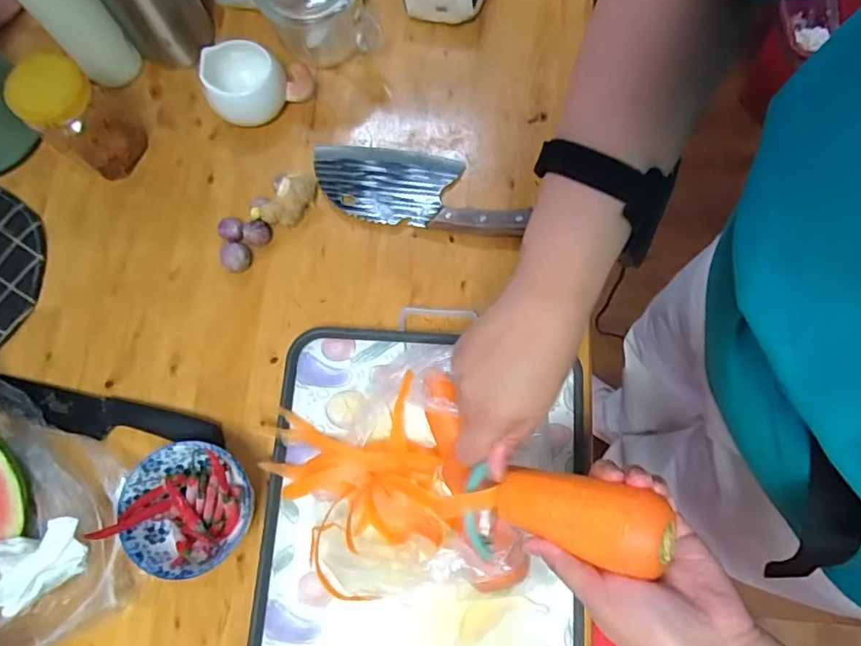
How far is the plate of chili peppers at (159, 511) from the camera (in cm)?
48.1
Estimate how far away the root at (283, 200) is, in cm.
56.3
